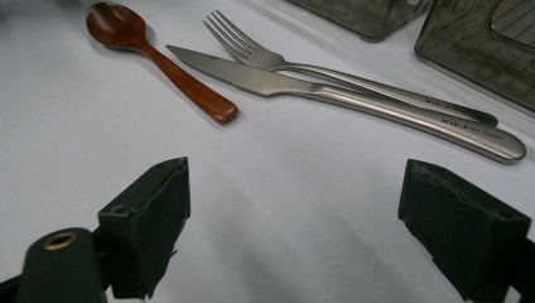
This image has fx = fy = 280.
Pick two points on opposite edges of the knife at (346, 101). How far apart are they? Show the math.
Real size ≈ 22.2 cm
Edge pixels: (172, 53), (525, 152)
Size in pixels = sqrt((525 - 172)^2 + (152 - 53)^2) = 367 px
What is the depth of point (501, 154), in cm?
13.3
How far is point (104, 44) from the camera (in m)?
0.217
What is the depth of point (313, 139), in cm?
15.2
